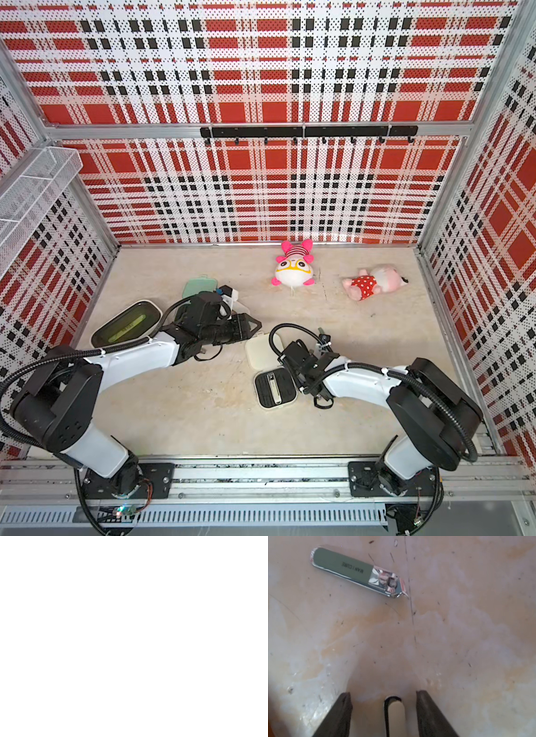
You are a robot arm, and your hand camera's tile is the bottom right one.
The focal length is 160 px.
Relative to where the jaws point in the wrist view, the clipper @ (394, 720) is 0.5in down.
Relative to the jaws, the side-to-side position of the clipper @ (394, 720) is 0.3in to the right.
